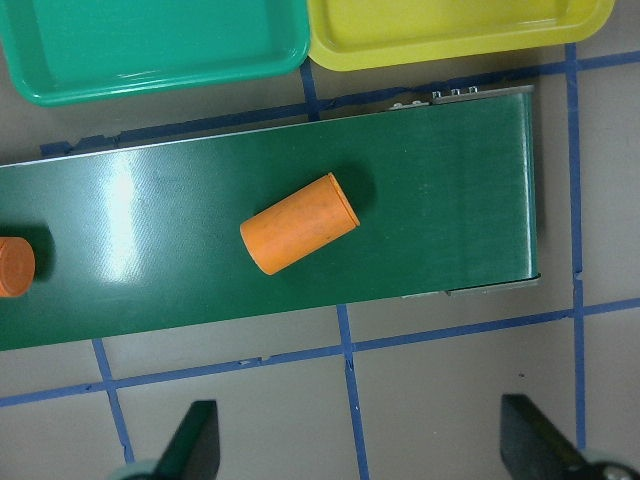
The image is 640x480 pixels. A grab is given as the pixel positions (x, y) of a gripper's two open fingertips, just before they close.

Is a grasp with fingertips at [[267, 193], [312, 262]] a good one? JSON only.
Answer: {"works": true}

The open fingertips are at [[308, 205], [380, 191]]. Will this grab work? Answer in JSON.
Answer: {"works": false, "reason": "finger_hits_object"}

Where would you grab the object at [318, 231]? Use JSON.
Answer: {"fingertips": [[277, 185], [320, 259]]}

